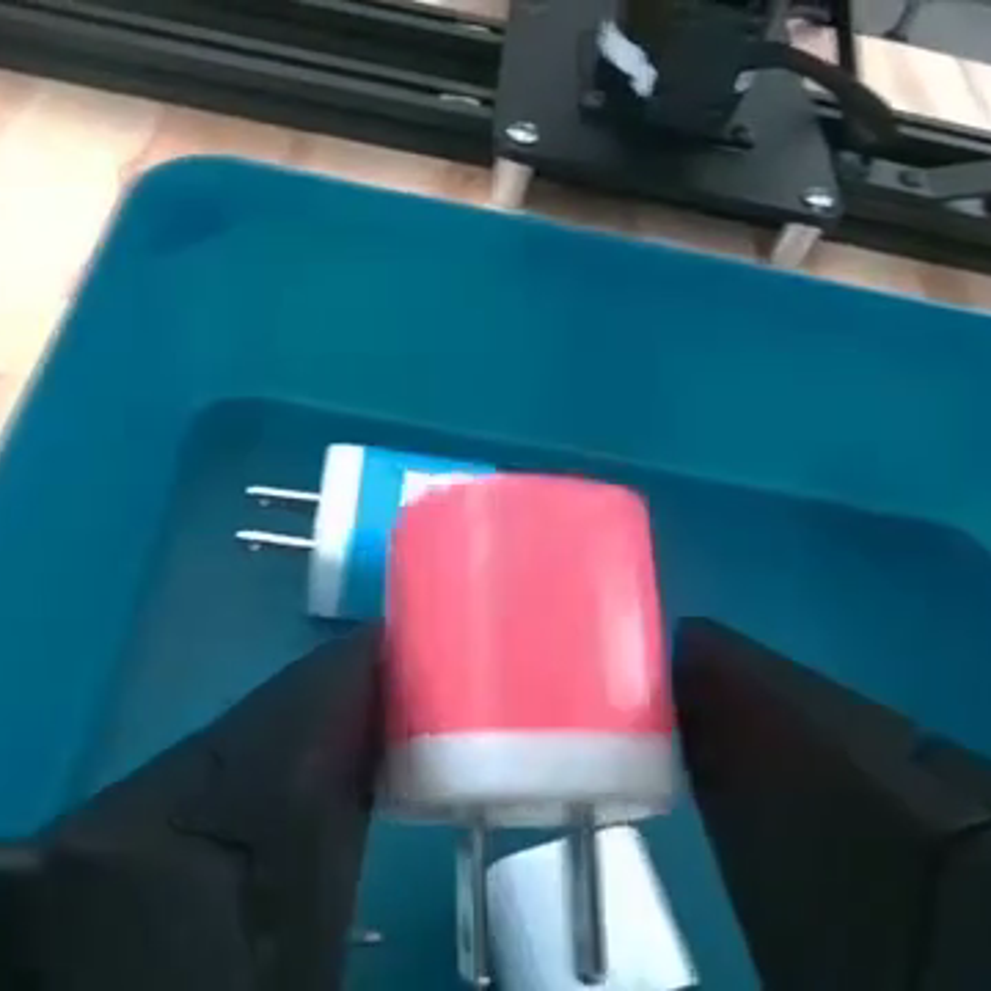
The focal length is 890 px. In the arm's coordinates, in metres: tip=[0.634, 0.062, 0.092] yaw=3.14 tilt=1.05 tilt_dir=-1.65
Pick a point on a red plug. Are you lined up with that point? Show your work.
Red plug: at (518, 648)
Going straight down, the gripper lands at: (540, 658)
Error right in the image ≈ -0.006 m
Error up in the image ≈ -0.009 m
Image right, in the arm's axes = (cos(yaw), sin(yaw)) = (cos(3.14), sin(3.14)) = (-1.000, 0.002)
Image up, in the arm's axes = (-sin(yaw), cos(yaw)) = (-0.002, -1.000)
Move = error right × image right + error up × image up = -0.006 × (-1.000, 0.002) + (-0.009) × (-0.002, -1.000) = (0.006, 0.009) m
Goal = tip + move = (0.634, 0.062) + (0.006, 0.009) = (0.640, 0.071) m
Length of the move = √(0.006² + 0.009²) = 0.011 m
Lined up (within 0.02 m)? 0.011 < 0.02, so yes
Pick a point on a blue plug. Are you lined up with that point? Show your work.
Blue plug: at (356, 524)
Going straight down, the gripper lands at: (540, 658)
Error right in the image ≈ -0.024 m
Error up in the image ≈ 0.065 m
Image right, in the arm's axes = (cos(yaw), sin(yaw)) = (cos(3.14), sin(3.14)) = (-1.000, 0.002)
Image up, in the arm's axes = (-sin(yaw), cos(yaw)) = (-0.002, -1.000)
Move = error right × image right + error up × image up = -0.024 × (-1.000, 0.002) + 0.065 × (-0.002, -1.000) = (0.024, -0.065) m
Goal = tip + move = (0.634, 0.062) + (0.024, -0.065) = (0.658, -0.003) m
Length of the move = √(0.024² + (-0.065)²) = 0.069 m
Lined up (within 0.02 m)? 0.069 ≥ 0.02, so no
